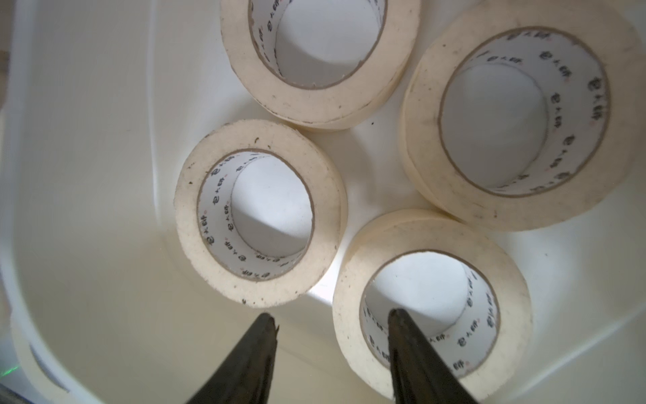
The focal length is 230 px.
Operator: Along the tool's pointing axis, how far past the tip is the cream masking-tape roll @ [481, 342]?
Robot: About 0.030 m.
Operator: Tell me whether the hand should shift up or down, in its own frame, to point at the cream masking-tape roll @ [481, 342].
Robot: Down.
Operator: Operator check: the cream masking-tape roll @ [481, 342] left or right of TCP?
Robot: Right.
